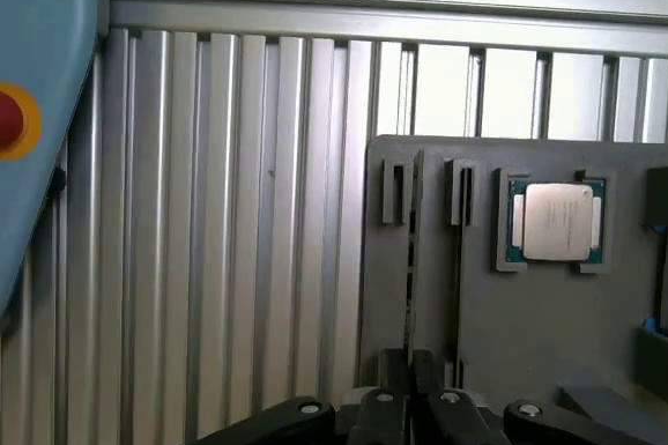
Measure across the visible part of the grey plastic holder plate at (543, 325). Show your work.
Physical size ≈ 17.1 cm
Opposite edges: (364, 269), (655, 280)
Size in the image = sqrt((655 - 364)^2 + (280 - 269)^2) = 291 px
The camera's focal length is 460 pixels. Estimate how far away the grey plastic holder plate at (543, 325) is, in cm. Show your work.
Distance from the camera = focal length * physical size / size in the image = 460 * 17.1 / 291 = 27.0 cm
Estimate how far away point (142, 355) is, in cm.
27.2
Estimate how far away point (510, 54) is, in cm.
26.5
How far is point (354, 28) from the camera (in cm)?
26.4
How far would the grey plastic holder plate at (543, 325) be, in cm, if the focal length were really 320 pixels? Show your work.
Distance from the camera = focal length * physical size / size in the image = 320 * 17.1 / 291 = 18.8 cm
